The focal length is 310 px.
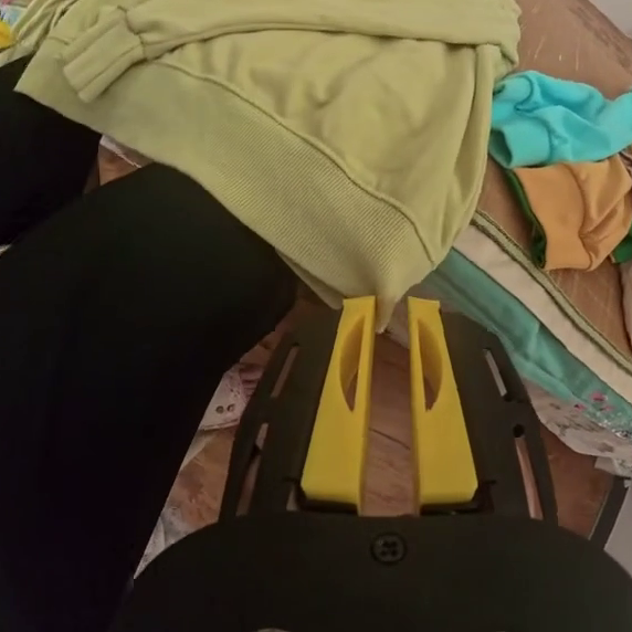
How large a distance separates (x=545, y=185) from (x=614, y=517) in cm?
149.2

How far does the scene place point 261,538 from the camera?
5.0cm

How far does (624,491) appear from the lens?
75.2cm

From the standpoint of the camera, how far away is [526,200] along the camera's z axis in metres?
0.227

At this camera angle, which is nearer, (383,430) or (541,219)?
(541,219)

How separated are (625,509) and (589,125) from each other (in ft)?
4.888

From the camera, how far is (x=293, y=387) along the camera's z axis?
8.4 cm

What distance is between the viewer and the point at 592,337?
249 millimetres

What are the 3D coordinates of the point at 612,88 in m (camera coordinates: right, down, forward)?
(0.693, -0.572, 0.396)

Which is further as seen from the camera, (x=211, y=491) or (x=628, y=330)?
(x=211, y=491)

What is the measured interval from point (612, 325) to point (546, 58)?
1.655ft

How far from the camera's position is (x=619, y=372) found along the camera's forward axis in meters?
0.255

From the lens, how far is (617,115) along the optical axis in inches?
8.79

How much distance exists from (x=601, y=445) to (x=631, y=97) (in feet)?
2.145

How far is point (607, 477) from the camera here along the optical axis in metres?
0.841

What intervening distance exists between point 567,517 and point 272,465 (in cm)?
144.3

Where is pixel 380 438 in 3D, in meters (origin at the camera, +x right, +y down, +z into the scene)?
(0.166, 0.335, 0.805)

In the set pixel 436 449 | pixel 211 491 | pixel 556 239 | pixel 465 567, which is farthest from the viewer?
pixel 211 491

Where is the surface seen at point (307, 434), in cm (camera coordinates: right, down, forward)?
(-0.3, 2.8, 7.3)

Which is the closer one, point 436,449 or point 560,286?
point 436,449

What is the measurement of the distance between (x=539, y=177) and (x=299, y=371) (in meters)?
0.294

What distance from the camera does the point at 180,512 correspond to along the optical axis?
2.427 ft

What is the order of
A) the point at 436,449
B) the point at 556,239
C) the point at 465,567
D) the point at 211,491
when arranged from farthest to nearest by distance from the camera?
the point at 211,491, the point at 556,239, the point at 436,449, the point at 465,567
